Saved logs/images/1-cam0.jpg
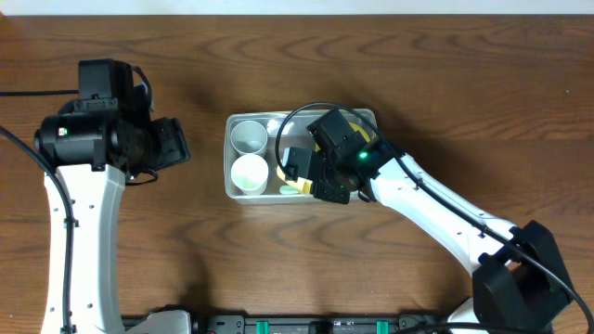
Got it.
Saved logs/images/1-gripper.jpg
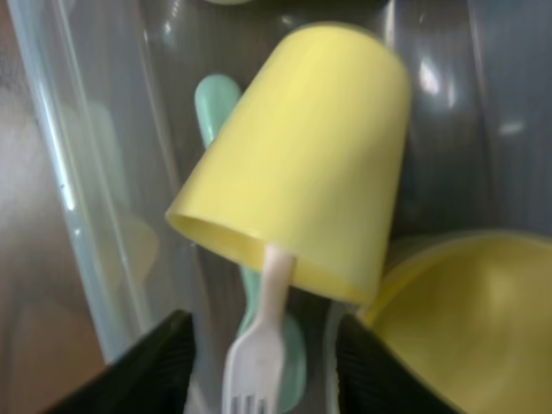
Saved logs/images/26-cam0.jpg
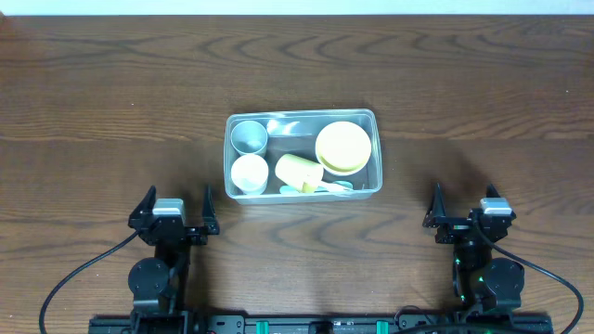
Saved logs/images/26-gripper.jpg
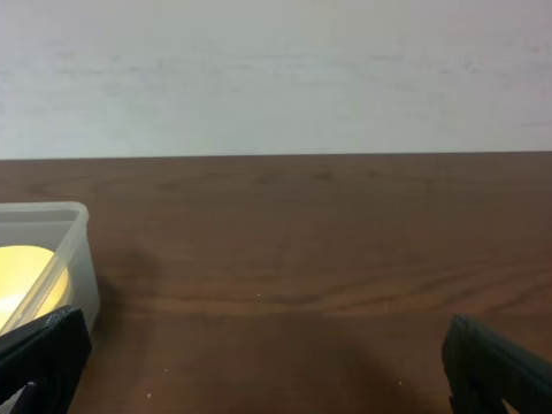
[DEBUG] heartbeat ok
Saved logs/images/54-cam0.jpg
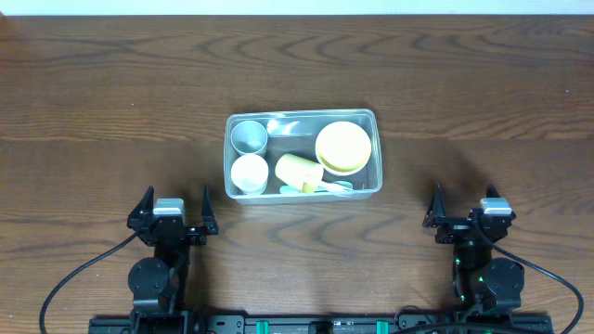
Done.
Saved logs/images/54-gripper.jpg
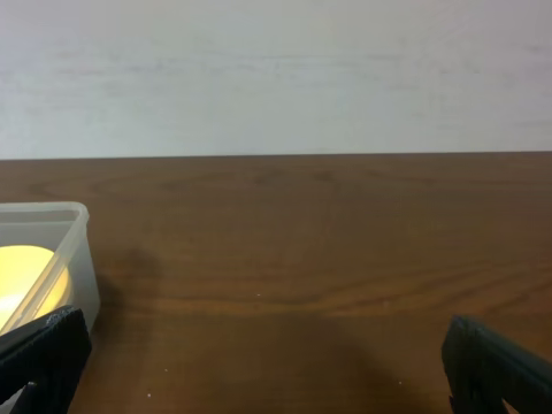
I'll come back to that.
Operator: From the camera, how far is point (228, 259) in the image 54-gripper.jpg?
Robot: Roughly 38.6 centimetres from the viewpoint.
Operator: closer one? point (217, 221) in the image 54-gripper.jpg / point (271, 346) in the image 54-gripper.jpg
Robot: Point (271, 346) in the image 54-gripper.jpg is closest.
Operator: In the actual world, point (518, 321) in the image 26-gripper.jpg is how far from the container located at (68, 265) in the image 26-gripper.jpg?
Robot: Roughly 36.2 centimetres in a straight line.
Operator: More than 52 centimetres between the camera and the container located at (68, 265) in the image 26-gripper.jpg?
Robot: no
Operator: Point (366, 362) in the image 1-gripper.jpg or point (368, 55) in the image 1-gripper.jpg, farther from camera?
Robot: That would be point (368, 55) in the image 1-gripper.jpg.
